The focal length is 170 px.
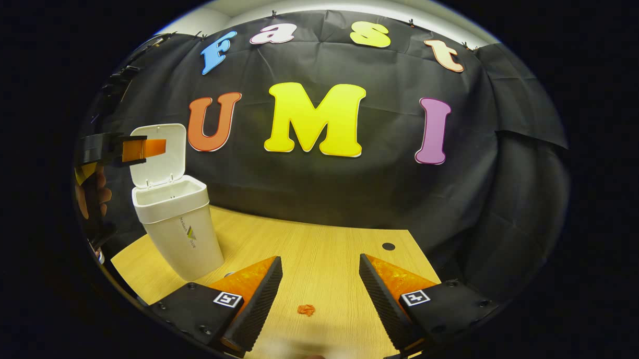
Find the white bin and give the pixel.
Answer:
(182,236)

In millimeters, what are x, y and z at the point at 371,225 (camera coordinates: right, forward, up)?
(228, 673, -227)

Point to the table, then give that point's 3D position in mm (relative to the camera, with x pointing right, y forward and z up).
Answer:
(320, 247), at (4, 545, -272)

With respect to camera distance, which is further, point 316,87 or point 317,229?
point 317,229

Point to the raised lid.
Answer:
(172,159)

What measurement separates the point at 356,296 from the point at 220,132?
0.832 metres

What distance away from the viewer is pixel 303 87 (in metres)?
0.538

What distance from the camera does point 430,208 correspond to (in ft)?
1.931

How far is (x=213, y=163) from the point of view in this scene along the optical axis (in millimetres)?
637

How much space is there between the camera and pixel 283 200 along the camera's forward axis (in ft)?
2.178

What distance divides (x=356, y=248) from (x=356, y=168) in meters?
0.331

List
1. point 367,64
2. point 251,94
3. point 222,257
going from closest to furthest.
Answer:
point 222,257
point 367,64
point 251,94

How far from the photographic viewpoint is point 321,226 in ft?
2.228

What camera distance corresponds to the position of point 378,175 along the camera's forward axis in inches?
22.78

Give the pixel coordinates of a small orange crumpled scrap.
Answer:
(306, 309)

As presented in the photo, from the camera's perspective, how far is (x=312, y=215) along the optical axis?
682 mm

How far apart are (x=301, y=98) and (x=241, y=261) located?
665 mm

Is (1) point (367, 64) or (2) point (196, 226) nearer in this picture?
(2) point (196, 226)

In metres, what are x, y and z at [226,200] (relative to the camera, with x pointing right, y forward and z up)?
(-0.442, 0.695, -0.108)

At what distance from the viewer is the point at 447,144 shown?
1.637ft

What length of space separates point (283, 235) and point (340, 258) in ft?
0.792
